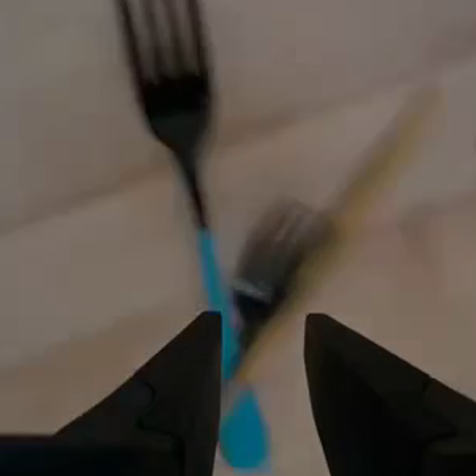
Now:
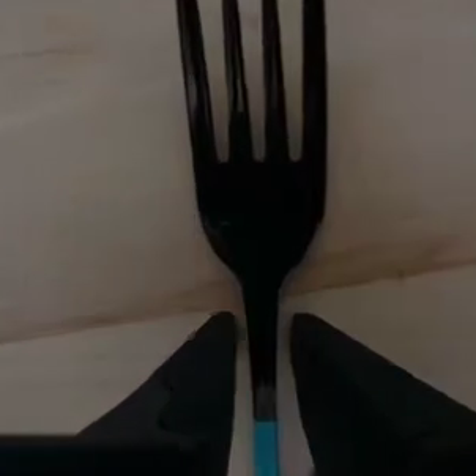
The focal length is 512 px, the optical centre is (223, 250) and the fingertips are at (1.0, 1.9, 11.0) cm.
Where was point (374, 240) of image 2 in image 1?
[246, 113]
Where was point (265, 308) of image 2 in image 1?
[189, 162]
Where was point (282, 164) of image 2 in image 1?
[189, 81]
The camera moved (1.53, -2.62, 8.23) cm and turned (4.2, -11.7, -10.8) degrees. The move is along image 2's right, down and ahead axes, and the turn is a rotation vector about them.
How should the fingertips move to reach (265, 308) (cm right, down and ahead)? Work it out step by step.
Same point in image 1: (189, 162)
Lens distortion: small
With the camera's turn undone = (189, 162) rotated by (-4.2, 11.7, 10.8) degrees = (307, 205)
Disparity in y = 205 - 308 = -103 px
Pixels from centre = 205 - 250 = -45 px
Depth = (focal length · move down - pixels from centre · move ahead) / disparity = (512 · (-2.62) - (-45) · 8.23) / (-103) = (-1341.44 - (-370.35)) / (-103) = -971.09 / (-103) = 9.4 cm
Right of the camera = (x - centre x) · depth / focal length = (265 - 223) · 9.4 / 512 = 0.8 cm
Down from the camera = (y - centre y) · depth / focal length = (308 - 250) · 9.4 / 512 = 1.1 cm
From the fingertips = (right, down, depth) - fingertips = (0.8, 1.1, 9.4) - (1.0, 1.9, 11.0) = (-0.2, -0.8, -1.6) cm
Is that point where the fingertips would close? maybe
